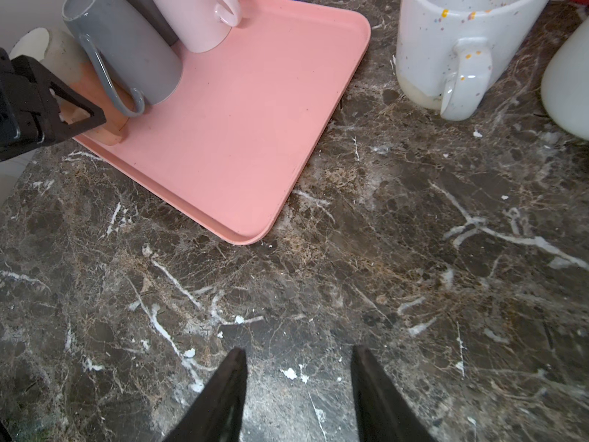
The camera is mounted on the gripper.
(1) What's the z-distance of pixel column 309, row 228 from the camera? Tell me briefly.
Solution: 237 millimetres or so.
(2) What's the z-distance of pixel column 45, row 252 from the camera? Tell me briefly.
Solution: 333 millimetres or so.
(3) What's the z-distance of pixel column 399, row 171 from the camera? Tell me briefly.
Solution: 226 millimetres or so.
(4) What's the z-distance of pixel column 116, row 206 from the camera? Tell me briefly.
Solution: 316 millimetres or so.
(5) What's the z-distance of pixel column 378, row 401 from the camera? Tell me briefly.
Solution: 67 millimetres or so.
(6) What's the z-distance of pixel column 399, row 110 from the camera? Tell me briefly.
Solution: 240 millimetres or so.
(7) how far away is pixel column 90, row 120 from the camera in this shot
Tell me briefly.
Solution: Approximately 263 millimetres.
